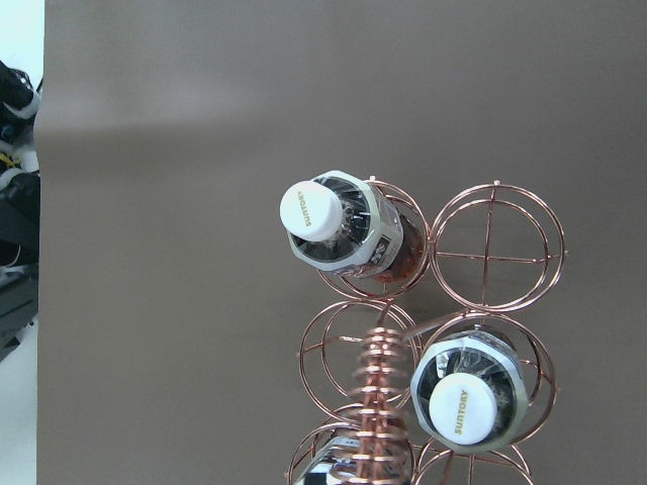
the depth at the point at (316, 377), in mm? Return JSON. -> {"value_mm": 490}
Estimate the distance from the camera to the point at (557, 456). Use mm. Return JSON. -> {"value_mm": 444}
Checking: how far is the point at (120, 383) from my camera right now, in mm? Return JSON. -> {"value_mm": 530}
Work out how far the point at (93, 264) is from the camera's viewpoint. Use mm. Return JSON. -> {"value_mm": 540}
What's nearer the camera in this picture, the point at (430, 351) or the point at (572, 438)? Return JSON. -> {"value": "point at (430, 351)"}
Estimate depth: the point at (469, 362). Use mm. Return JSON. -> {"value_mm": 269}
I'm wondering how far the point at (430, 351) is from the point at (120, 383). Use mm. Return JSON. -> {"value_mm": 391}
